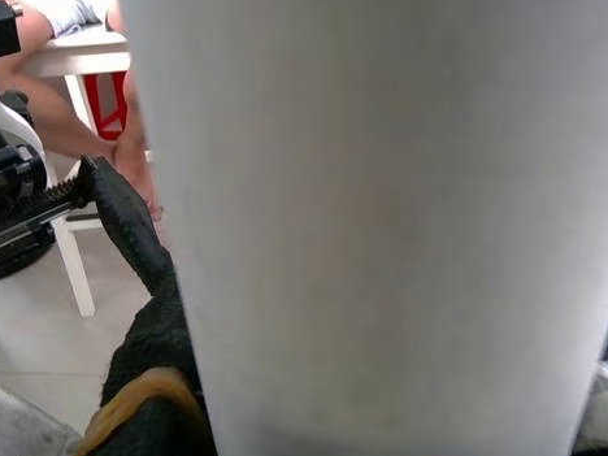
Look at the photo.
how far is the point at (603,303) from the point at (321,22) in real life
0.044 meters

Depth to the point at (321,22), please.
0.042 meters

Roughly how far is the point at (22,209) from the point at (96,183) in the actual scene?
0.031 meters

Any idea how far the point at (356,16) is from the point at (14,224)?
0.216 meters

the camera and the point at (356,16) more than 0.1 meters apart?
no

Compare the depth of the point at (192,144) and the point at (96,183). Which is farther?
the point at (96,183)

Guess how far the point at (603,303) is from the lens.
0.058 meters

Estimate the camera's range to the point at (22,209).
0.219 meters

